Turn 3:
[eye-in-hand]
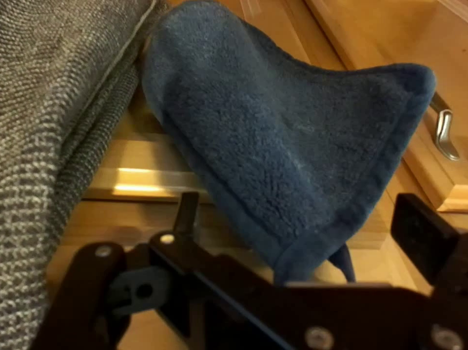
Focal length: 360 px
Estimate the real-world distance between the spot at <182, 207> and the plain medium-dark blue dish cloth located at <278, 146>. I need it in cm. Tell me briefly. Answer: I get 7.3 cm.
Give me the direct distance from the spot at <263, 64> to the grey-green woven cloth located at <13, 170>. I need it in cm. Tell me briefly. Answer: Straight line: 21.8 cm.
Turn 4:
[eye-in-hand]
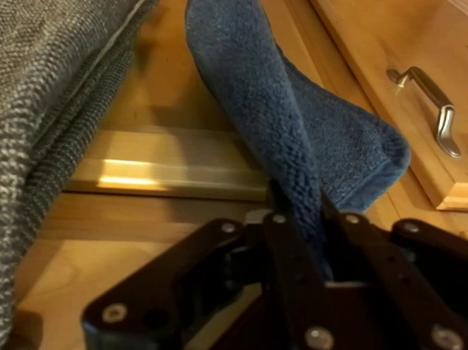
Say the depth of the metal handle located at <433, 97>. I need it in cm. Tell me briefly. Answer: Estimated at 28.9 cm.
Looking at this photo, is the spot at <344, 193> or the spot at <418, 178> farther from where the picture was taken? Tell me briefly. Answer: The more distant is the spot at <418, 178>.
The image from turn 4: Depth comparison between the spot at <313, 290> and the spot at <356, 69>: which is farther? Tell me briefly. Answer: The spot at <356, 69> sits farther back.
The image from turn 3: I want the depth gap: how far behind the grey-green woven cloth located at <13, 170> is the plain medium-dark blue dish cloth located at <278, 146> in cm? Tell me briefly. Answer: Just about 5.9 cm.
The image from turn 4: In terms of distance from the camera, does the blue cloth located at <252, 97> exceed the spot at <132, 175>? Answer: no
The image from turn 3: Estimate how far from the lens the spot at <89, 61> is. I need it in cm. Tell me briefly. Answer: I'd say 17.8 cm.
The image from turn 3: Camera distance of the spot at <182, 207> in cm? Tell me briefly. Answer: Maybe 13.7 cm.
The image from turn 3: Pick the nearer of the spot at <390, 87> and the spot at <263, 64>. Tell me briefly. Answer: Looks like the spot at <390, 87>.
